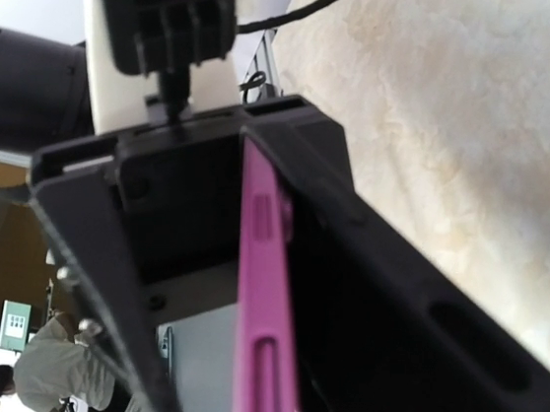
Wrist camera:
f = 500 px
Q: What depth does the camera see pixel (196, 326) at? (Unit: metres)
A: approx. 0.646m
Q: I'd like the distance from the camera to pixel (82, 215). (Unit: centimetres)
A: approx. 12.1cm
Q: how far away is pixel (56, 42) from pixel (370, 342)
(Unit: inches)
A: approx. 7.9in
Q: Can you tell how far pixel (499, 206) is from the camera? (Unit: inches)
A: approx. 8.2in
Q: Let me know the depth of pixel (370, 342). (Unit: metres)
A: approx. 0.082m
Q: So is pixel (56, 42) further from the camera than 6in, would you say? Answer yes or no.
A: yes
